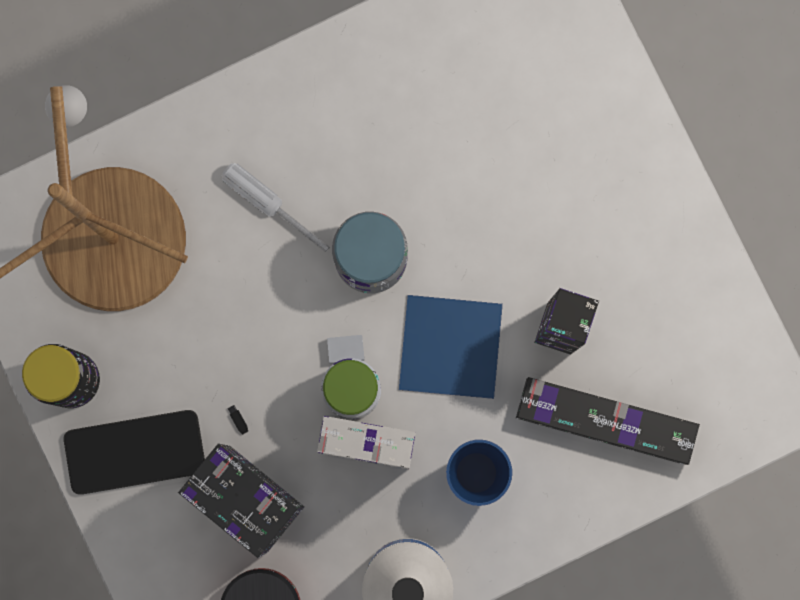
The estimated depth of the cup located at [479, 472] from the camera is 2.4 m.
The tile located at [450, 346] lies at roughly 2.4 m from the camera.
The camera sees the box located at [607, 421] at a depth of 2.4 m.
